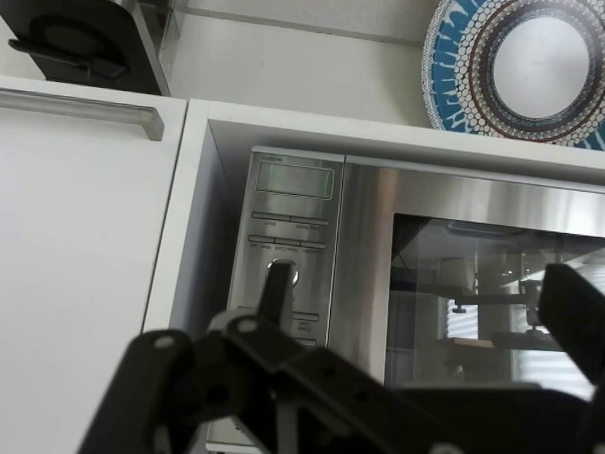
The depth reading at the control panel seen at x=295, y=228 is 40.5 centimetres.
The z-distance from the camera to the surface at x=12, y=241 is 38.3 centimetres.
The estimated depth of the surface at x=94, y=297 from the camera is 37.4 centimetres.
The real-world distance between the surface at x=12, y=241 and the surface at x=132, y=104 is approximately 14.9 centimetres.
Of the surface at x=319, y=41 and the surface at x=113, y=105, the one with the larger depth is the surface at x=319, y=41.
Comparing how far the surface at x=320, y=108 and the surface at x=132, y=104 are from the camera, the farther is the surface at x=320, y=108.
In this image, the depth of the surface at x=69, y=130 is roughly 41.1 centimetres.
